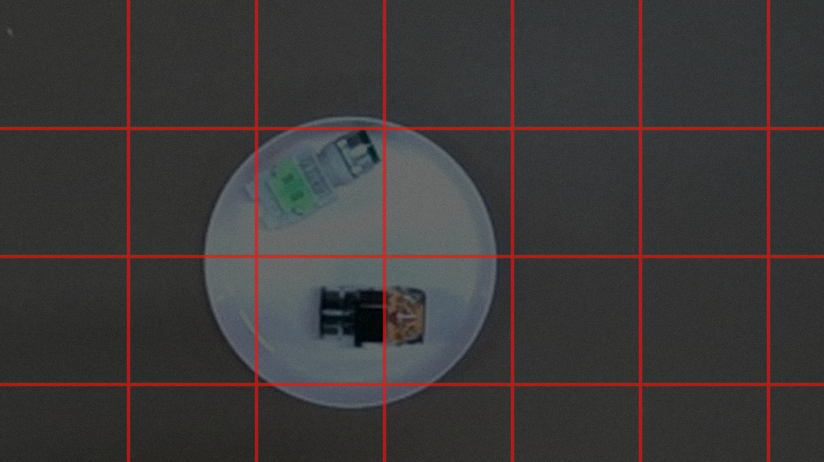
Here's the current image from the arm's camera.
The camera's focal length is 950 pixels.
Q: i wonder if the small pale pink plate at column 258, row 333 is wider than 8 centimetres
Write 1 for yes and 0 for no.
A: 1
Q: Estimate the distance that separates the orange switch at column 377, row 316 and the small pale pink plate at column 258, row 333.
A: I get 8.2 centimetres.
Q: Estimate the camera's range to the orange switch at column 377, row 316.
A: Approximately 59.5 centimetres.
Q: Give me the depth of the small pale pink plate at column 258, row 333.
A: The depth is 61.8 centimetres.
